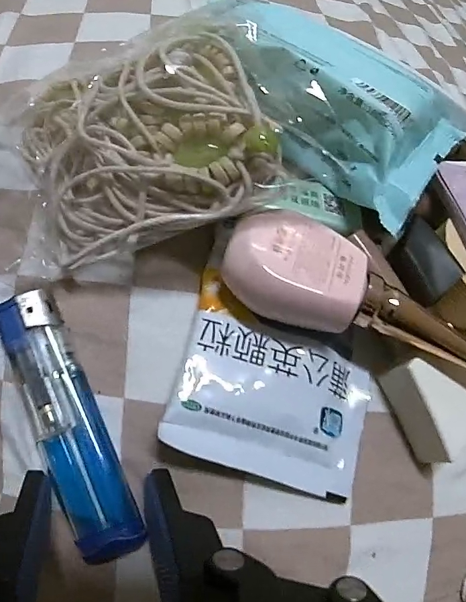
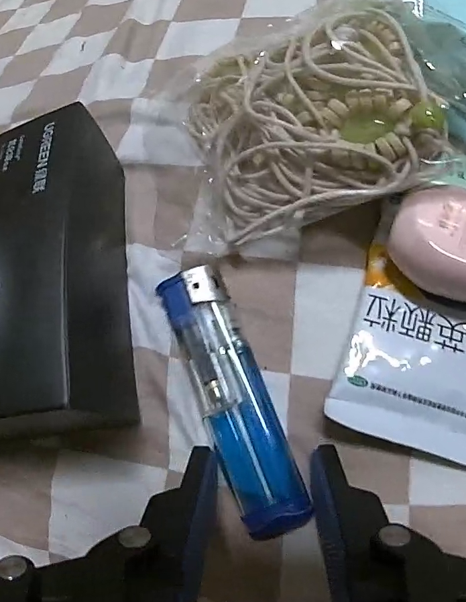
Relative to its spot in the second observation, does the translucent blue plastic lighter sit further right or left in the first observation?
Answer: Left
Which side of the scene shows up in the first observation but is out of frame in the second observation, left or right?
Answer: Right
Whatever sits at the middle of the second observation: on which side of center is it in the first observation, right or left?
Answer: Left
